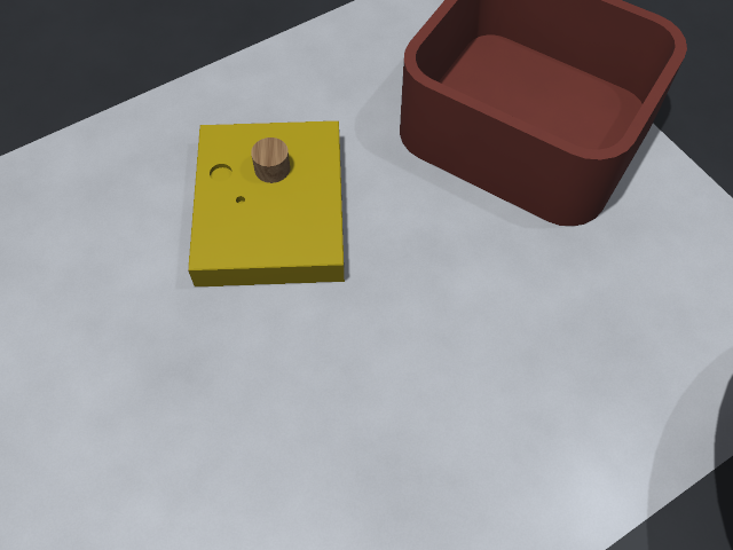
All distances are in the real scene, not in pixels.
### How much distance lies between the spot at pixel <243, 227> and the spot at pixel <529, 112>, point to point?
around 172 mm

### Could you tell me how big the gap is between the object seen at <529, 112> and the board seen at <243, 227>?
around 33 mm

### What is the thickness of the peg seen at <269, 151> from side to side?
around 18 mm

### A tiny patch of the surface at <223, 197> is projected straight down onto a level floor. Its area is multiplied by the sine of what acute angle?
around 90 deg

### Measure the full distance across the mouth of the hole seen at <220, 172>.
around 11 mm

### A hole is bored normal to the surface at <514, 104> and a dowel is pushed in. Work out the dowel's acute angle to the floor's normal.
around 0 deg

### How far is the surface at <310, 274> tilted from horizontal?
around 90 deg

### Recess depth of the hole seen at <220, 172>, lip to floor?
around 3 mm

